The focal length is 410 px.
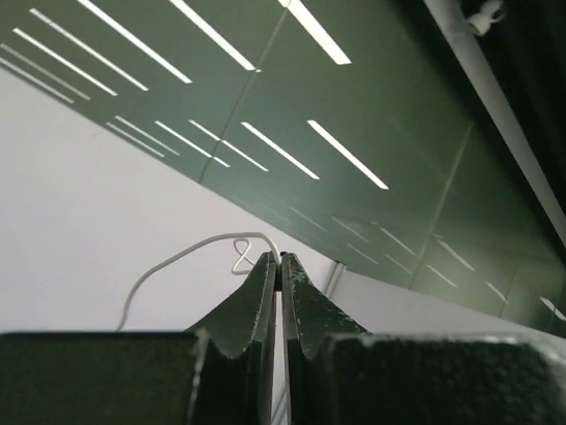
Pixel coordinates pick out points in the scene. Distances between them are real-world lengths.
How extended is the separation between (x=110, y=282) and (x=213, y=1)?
0.86m

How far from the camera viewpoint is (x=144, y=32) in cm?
94.7

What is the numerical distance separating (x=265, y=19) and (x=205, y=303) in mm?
936

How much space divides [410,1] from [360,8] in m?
0.30

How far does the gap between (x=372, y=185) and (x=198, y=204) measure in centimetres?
132.6

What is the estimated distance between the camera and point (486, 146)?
8.323ft

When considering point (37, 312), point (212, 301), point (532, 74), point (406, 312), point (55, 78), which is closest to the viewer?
point (37, 312)

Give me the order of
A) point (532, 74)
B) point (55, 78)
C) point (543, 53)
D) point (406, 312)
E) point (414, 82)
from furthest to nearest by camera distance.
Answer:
point (414, 82) → point (532, 74) → point (543, 53) → point (406, 312) → point (55, 78)

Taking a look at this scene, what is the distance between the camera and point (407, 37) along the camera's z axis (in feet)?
6.18

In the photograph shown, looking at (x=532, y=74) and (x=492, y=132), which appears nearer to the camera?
(x=532, y=74)

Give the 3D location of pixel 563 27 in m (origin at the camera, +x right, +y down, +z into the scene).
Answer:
(0.920, -0.607, 1.313)

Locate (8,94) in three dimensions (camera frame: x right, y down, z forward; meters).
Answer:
(-0.391, -0.168, 0.570)

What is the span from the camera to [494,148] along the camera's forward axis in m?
2.60

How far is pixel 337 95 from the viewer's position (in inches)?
66.40

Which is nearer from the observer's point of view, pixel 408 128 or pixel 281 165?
pixel 281 165

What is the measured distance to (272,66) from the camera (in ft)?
4.72

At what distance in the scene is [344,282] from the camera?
115.0cm

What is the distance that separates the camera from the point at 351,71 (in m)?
1.70

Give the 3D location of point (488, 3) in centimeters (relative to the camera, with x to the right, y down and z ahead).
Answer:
(69.2, -70.4, 135.0)

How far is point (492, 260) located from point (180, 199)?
280.8 centimetres

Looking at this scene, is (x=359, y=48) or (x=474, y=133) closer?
(x=359, y=48)

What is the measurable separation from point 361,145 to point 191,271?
4.032 feet

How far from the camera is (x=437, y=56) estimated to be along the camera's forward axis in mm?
2022
